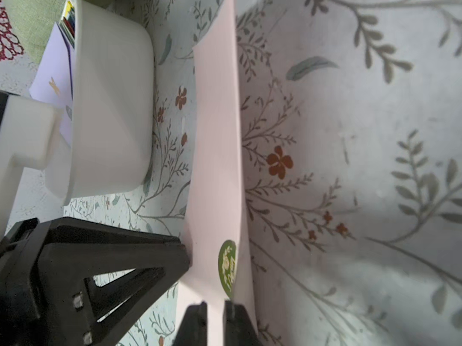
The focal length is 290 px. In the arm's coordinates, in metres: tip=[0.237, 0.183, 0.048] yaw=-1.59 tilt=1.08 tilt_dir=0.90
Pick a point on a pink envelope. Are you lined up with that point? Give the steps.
Pink envelope: at (216, 281)
Going straight down, the gripper lands at: (298, 299)
Gap right in the image ≈ -0.045 m
Gap up in the image ≈ -0.002 m
Image right, in the arm's axes = (cos(yaw), sin(yaw)) = (cos(-1.59), sin(-1.59)) = (-0.019, -1.000)
Image up, in the arm's axes = (-sin(yaw), cos(yaw)) = (1.000, -0.019)
Move = gap right × image right + gap up × image up = -0.045 × (-0.019, -1.000) + (-0.002) × (1.000, -0.019) = (-0.001, 0.045) m
New position = tip + move = (0.237, 0.183) + (-0.001, 0.045) = (0.236, 0.228) m
Length of the move = √((-0.001)² + 0.045²) = 0.045 m
Lined up (within 0.02 m)? 0.045 ≥ 0.02, so no
